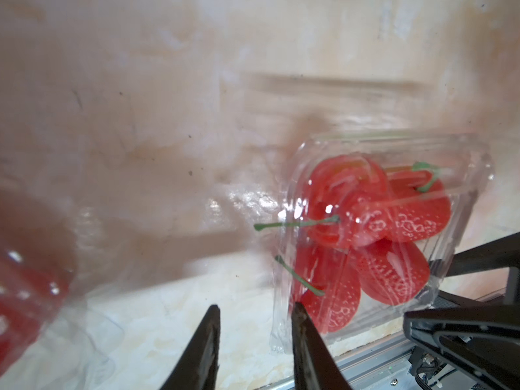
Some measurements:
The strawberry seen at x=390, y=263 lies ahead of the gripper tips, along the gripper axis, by 1.9 centimetres.
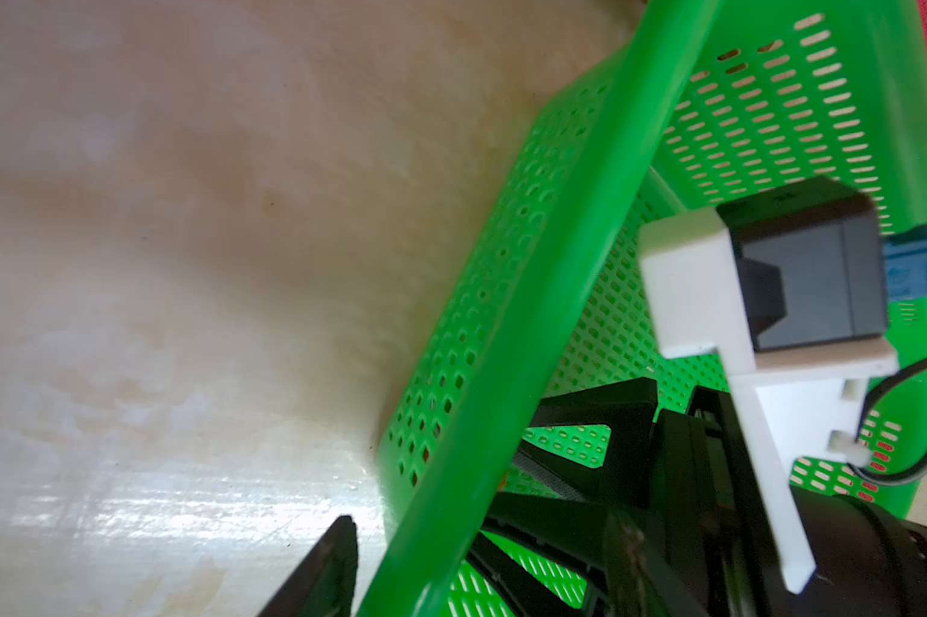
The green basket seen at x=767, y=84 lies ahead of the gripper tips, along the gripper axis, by 10.8 centimetres.
